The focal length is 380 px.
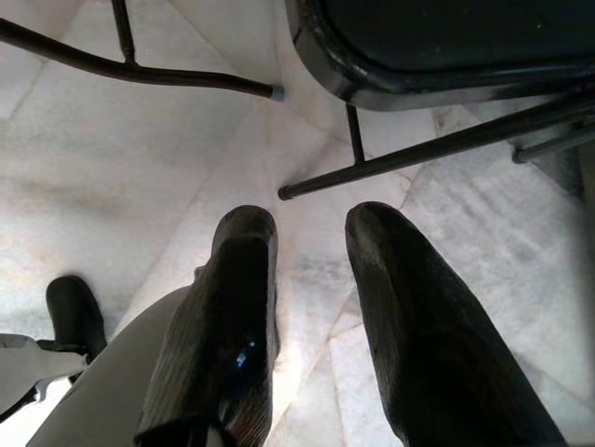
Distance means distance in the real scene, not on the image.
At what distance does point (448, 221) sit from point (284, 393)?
0.428 metres

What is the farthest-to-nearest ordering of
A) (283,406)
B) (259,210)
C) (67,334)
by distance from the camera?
(283,406) > (67,334) > (259,210)

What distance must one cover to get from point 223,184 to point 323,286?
0.810ft

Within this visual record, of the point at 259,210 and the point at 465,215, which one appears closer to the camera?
the point at 259,210

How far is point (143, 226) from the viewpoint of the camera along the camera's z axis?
2.054 feet

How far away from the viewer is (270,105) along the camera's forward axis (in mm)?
645

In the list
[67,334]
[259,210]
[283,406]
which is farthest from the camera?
[283,406]

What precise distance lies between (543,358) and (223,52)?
81.8 centimetres

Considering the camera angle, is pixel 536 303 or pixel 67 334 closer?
pixel 67 334

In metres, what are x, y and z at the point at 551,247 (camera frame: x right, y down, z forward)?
(0.481, 0.048, 0.711)

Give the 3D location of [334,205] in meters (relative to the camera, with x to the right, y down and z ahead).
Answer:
(0.062, -0.029, 0.664)

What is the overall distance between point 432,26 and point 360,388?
23.78 inches

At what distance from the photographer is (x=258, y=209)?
0.315 feet

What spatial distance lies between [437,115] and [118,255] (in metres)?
0.610

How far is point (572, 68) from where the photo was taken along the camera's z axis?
27.0 cm

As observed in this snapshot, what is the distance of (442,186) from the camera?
0.687 m

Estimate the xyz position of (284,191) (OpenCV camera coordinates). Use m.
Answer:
(-0.024, -0.051, 0.637)

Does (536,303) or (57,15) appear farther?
(536,303)

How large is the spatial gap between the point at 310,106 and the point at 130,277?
419 millimetres

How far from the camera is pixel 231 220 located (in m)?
0.091

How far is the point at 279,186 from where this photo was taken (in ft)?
2.131

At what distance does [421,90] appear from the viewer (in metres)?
0.261

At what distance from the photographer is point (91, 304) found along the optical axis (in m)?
0.612
